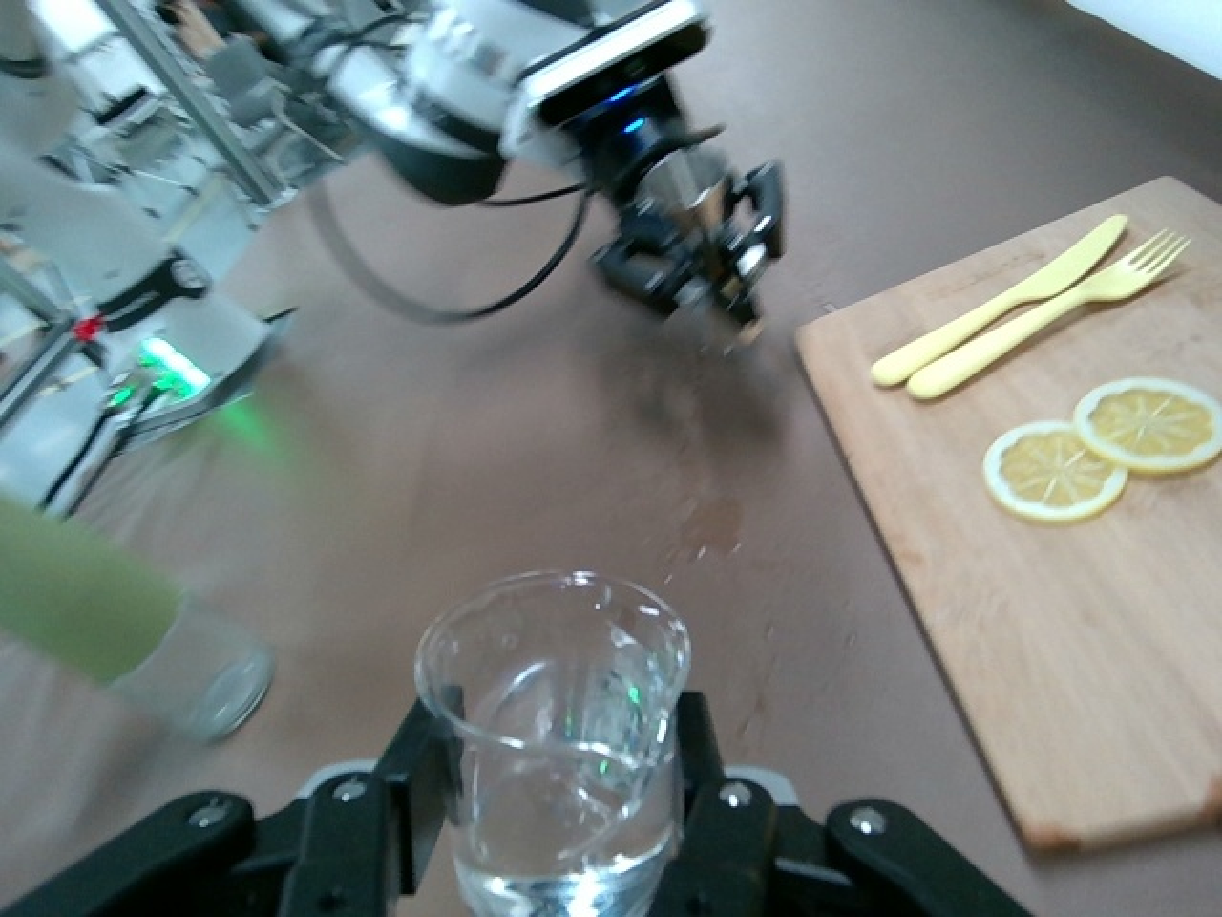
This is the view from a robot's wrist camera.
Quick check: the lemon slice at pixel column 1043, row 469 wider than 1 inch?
yes
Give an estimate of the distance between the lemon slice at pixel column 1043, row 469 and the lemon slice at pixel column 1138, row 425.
It's about 1.8 inches.
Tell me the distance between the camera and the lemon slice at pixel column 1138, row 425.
The camera is 13.1 inches from the lemon slice at pixel column 1138, row 425.
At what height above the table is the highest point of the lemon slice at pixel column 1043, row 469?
Its top is 0.9 inches up.
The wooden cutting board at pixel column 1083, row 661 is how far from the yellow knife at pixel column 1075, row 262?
Roughly 9.5 inches in a straight line.
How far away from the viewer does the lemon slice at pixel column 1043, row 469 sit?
About 13.4 inches from the camera.
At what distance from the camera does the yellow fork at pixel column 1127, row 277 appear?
Roughly 15.4 inches from the viewpoint.
